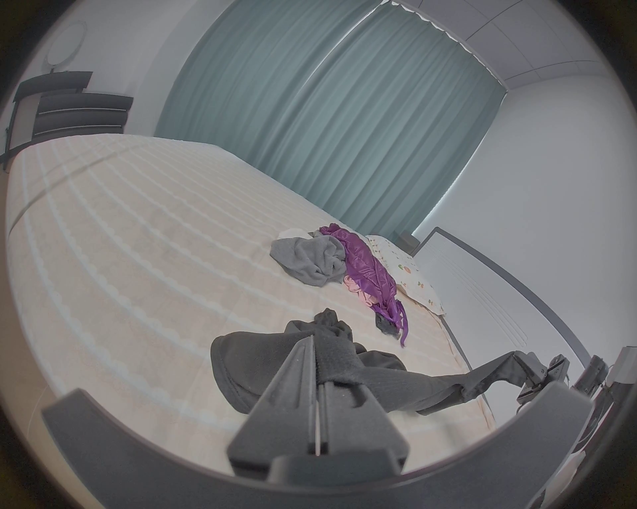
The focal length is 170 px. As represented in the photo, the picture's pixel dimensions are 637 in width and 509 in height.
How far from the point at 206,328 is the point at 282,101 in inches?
71.91

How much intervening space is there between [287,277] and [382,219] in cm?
145.7

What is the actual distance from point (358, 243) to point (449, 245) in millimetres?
955

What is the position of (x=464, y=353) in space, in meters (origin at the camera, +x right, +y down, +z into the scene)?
(0.688, 0.466, 0.583)

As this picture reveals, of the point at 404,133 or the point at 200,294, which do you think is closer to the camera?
the point at 200,294

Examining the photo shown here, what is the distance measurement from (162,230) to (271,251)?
26.7cm

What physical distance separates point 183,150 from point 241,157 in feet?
2.93

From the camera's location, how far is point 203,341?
19.5 cm

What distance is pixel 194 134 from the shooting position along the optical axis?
1.40m

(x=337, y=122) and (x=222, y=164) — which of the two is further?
(x=337, y=122)

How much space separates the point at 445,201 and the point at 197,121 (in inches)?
106.26

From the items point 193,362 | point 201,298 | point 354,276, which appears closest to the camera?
point 193,362

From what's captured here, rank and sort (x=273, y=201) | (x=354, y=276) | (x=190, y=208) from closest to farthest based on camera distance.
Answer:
(x=190, y=208) → (x=354, y=276) → (x=273, y=201)

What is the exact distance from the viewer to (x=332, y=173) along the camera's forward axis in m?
1.48

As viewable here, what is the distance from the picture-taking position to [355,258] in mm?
546

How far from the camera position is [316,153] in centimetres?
141.4

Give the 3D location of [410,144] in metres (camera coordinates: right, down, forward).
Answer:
(0.847, -1.000, 1.286)

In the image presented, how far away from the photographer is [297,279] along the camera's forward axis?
1.415 feet

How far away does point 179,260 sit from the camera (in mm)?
266

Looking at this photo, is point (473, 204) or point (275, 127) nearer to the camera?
point (473, 204)

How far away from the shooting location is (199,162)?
67.6 cm

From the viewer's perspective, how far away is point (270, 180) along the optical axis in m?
1.16

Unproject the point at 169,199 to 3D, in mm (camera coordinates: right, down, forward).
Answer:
(-400, -148, 362)
